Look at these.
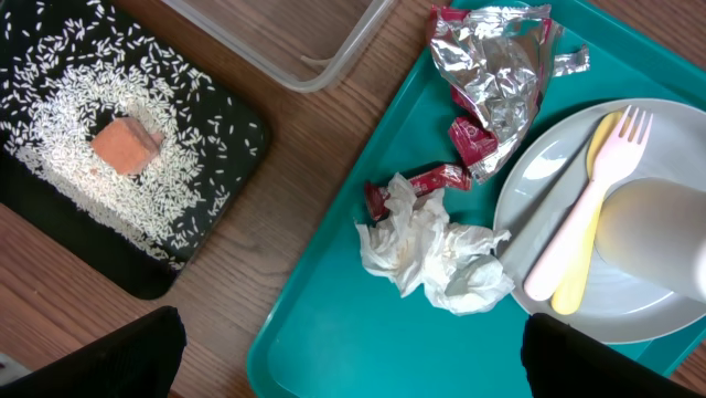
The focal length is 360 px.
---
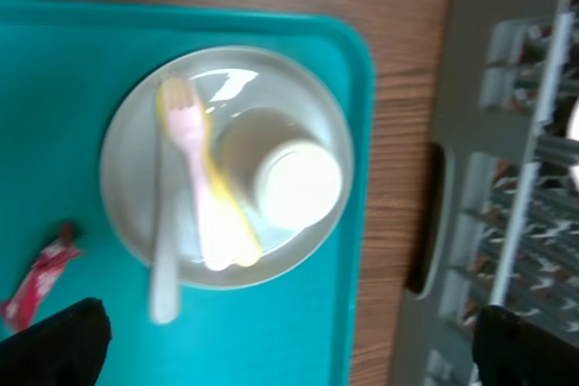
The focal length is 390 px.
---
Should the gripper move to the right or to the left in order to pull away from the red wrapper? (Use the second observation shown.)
right
